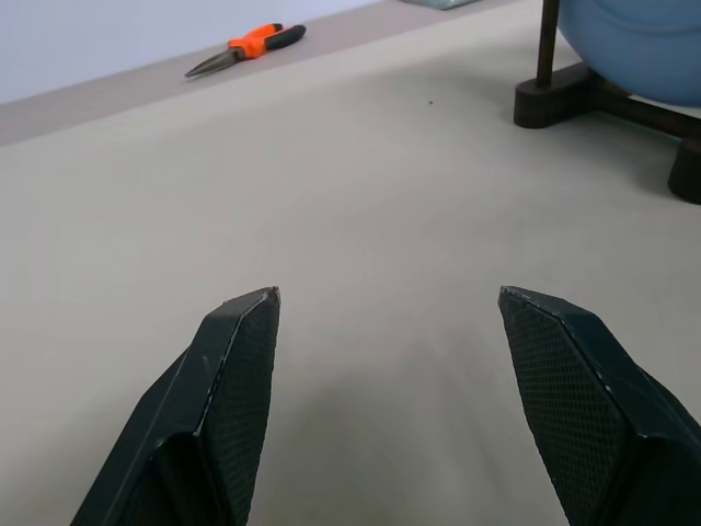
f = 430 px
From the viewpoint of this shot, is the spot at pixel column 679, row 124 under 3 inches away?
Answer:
no
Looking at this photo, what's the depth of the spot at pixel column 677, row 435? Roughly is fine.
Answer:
2 inches
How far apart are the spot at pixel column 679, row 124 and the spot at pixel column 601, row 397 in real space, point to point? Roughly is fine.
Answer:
7 inches
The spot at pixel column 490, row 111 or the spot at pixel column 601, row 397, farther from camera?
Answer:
the spot at pixel column 490, row 111
